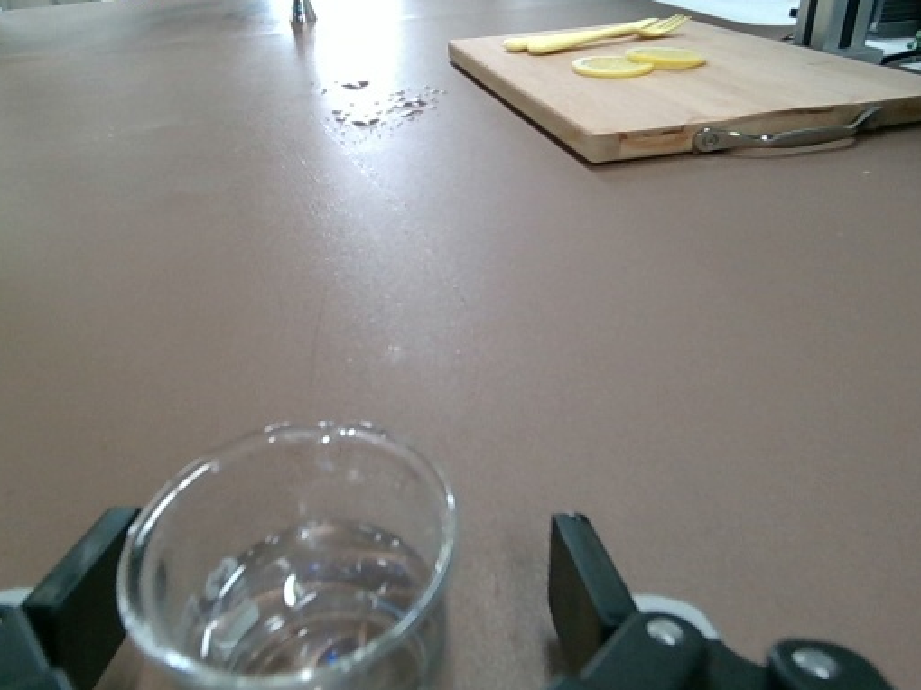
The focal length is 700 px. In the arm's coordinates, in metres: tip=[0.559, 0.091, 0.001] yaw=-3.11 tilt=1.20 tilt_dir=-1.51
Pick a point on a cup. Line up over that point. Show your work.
Cup: pixel (291, 577)
Spot straight below the gripper: (355, 533)
Offset right in the image ≈ -0.014 m
Offset up in the image ≈ -0.010 m
Image right, in the arm's axes = (cos(yaw), sin(yaw)) = (cos(-3.11), sin(-3.11)) = (-1.000, -0.032)
Image up, in the arm's axes = (-sin(yaw), cos(yaw)) = (0.032, -1.000)
Move = offset right × image right + offset up × image up = -0.014 × (-1.000, -0.032) + (-0.010) × (0.032, -1.000) = (0.014, 0.010) m
Target = tip + move = (0.559, 0.091) + (0.014, 0.010) = (0.573, 0.101) m
Distance to move = √(0.014² + 0.010²) = 0.017 m
Lined up to begin with (within 0.02 m)? 0.017 < 0.02, so yes
